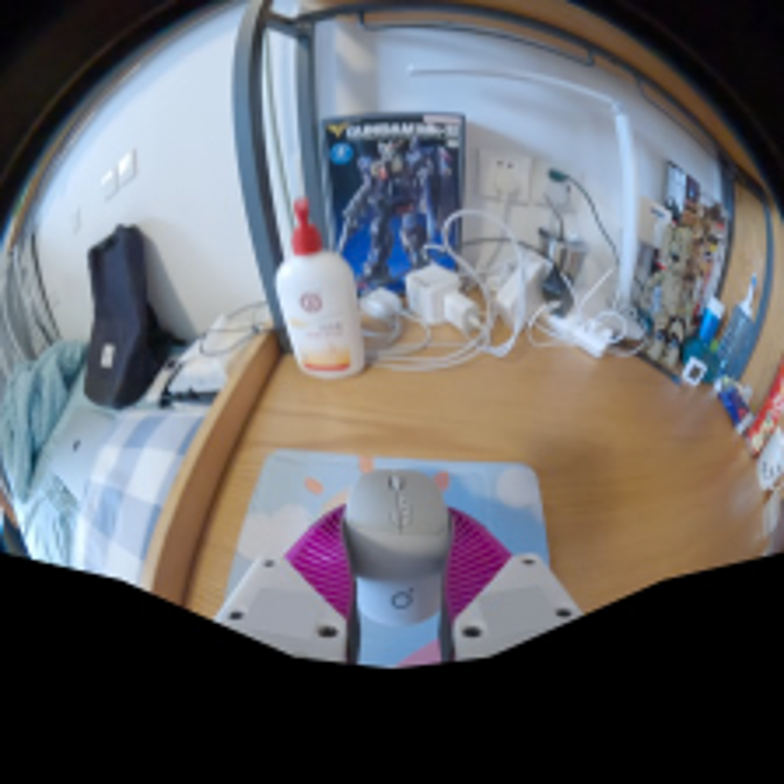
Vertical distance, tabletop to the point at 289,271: 14.1 cm
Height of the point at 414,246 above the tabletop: 9.5 cm
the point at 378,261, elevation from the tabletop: 7.0 cm
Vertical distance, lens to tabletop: 24.5 cm
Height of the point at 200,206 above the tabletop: 20.8 cm
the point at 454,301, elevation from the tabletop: 4.5 cm
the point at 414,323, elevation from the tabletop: 0.0 cm
